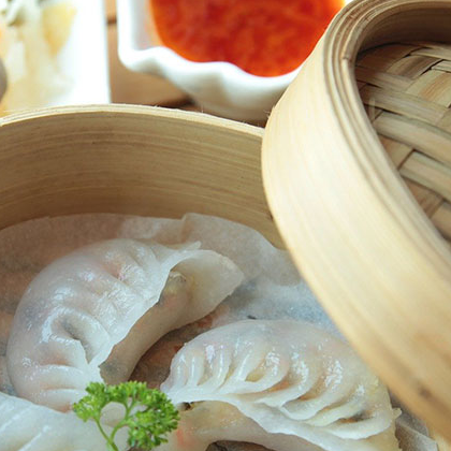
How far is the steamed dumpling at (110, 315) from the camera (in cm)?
43.0
